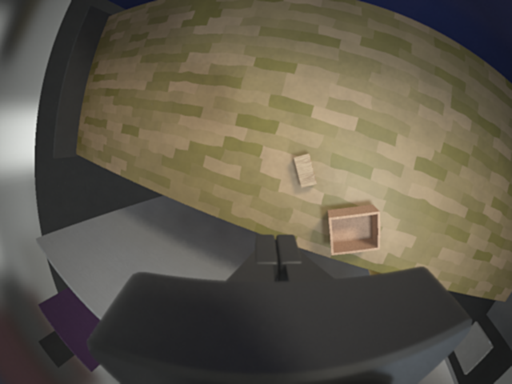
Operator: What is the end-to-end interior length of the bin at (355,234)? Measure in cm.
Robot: approximately 9.0 centimetres
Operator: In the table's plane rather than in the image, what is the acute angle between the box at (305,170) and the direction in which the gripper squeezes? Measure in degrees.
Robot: approximately 73°
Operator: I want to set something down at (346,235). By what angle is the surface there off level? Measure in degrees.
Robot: approximately 0°
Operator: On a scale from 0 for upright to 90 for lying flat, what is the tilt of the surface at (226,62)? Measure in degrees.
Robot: approximately 90°
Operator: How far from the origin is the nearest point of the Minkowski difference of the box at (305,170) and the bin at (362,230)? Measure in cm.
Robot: approximately 6.2 centimetres
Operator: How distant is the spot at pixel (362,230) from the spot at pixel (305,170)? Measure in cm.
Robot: approximately 18.0 centimetres
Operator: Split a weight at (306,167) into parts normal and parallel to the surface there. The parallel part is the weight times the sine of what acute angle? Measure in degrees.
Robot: approximately 0°
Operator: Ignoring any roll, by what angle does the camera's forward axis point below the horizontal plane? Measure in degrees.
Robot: approximately 70°
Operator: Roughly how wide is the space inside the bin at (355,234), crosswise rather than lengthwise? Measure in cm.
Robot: approximately 6.9 centimetres
